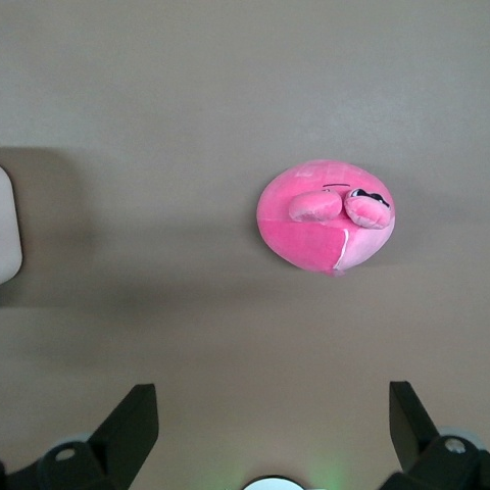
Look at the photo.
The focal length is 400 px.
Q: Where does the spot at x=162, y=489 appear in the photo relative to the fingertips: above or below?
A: below
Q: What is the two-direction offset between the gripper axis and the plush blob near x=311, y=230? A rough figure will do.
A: 3 centimetres right and 4 centimetres up
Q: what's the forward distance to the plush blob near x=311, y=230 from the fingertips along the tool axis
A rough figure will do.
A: 33 centimetres
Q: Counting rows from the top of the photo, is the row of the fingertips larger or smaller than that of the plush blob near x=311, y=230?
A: larger
